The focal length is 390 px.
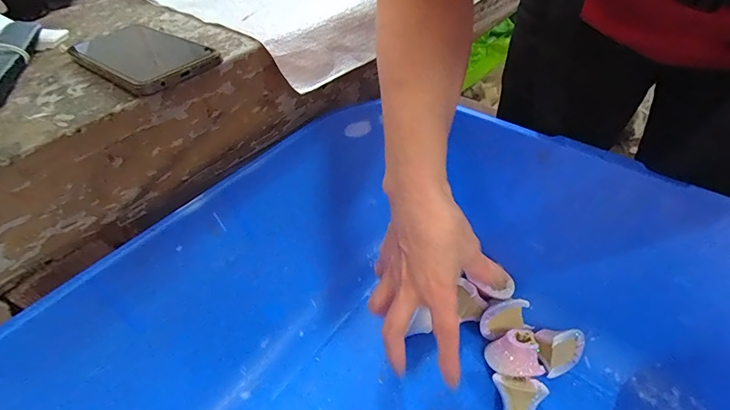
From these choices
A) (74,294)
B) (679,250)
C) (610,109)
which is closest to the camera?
(74,294)

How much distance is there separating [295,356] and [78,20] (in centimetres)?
47.7

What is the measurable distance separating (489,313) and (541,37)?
331 mm

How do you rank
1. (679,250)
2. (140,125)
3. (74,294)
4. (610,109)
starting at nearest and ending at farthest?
(74,294), (140,125), (679,250), (610,109)

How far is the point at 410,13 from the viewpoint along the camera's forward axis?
0.904ft

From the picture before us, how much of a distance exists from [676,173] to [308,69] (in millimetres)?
432

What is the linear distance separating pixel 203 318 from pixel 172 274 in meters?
0.053

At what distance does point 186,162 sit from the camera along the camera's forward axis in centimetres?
35.3

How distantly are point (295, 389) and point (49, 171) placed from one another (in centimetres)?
28.1

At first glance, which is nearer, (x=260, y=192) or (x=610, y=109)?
(x=260, y=192)

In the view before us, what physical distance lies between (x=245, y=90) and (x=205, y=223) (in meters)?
0.131

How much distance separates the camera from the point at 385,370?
0.395 m

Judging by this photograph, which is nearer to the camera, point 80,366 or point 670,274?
point 80,366

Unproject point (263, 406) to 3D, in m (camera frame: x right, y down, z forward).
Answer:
(-0.097, 0.193, 0.376)

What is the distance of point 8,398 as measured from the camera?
27.1 cm

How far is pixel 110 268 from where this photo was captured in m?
0.296

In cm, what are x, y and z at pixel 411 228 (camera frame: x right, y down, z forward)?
(3.5, 1.8, 29.5)

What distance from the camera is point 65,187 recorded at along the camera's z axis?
29.3cm

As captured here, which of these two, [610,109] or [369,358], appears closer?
[369,358]

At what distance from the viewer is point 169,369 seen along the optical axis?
1.119 feet

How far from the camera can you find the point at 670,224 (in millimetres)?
348

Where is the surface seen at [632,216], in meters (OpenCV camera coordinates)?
(0.251, 0.010, 0.368)

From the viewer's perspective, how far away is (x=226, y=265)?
367mm
